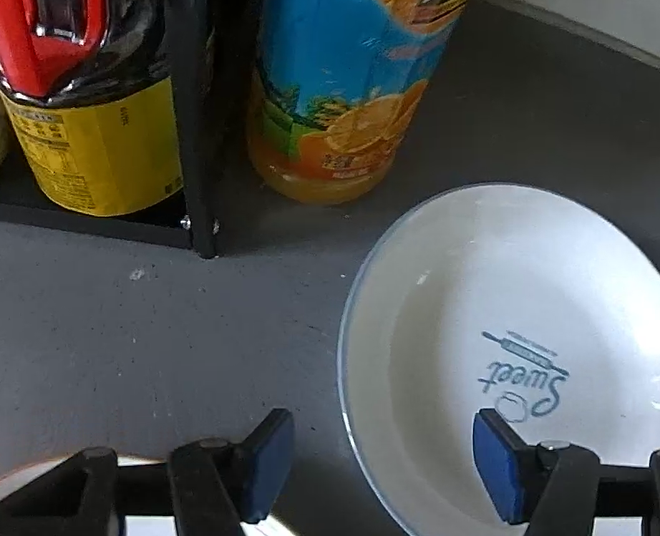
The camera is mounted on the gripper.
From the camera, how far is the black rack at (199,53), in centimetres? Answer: 14.8 centimetres
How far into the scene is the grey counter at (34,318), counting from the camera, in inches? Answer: 9.4 inches
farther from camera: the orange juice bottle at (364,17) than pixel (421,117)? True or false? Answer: false
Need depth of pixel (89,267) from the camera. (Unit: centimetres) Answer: 25.4 centimetres
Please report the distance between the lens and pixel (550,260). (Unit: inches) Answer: 11.0 inches
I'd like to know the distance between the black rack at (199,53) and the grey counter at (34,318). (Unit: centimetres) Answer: 16.6 centimetres
